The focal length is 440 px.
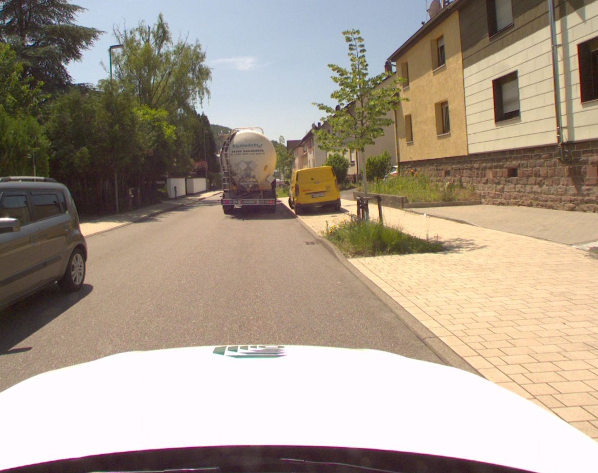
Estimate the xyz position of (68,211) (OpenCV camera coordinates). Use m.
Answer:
(-3.49, -0.36, 6.21)

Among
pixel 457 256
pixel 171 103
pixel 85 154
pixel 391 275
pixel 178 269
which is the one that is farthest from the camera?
pixel 171 103

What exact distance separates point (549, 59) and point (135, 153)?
1702 centimetres

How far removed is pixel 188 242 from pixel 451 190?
1130cm

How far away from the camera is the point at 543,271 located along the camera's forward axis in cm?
671

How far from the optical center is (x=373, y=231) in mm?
9005

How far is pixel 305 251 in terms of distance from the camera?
966cm

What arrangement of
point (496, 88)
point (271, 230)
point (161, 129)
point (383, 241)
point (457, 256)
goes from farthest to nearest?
point (161, 129)
point (496, 88)
point (271, 230)
point (383, 241)
point (457, 256)

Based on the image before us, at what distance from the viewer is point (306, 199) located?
18.6 m

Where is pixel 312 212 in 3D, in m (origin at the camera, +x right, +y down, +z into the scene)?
(0.48, -1.07, 19.52)

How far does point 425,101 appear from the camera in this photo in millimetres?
20821

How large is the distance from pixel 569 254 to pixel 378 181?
13.5 m

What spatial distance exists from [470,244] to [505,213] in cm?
456

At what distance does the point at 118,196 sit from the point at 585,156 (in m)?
18.3

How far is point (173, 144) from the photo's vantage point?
27.5 meters

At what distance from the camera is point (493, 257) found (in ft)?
25.7

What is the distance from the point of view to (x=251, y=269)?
7.62 metres

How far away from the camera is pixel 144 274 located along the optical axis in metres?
7.12

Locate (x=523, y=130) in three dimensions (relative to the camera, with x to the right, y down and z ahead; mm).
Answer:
(6626, -3208, 13937)

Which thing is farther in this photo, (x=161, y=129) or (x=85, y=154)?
(x=161, y=129)

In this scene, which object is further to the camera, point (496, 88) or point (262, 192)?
point (262, 192)

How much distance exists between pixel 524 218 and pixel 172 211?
57.1ft
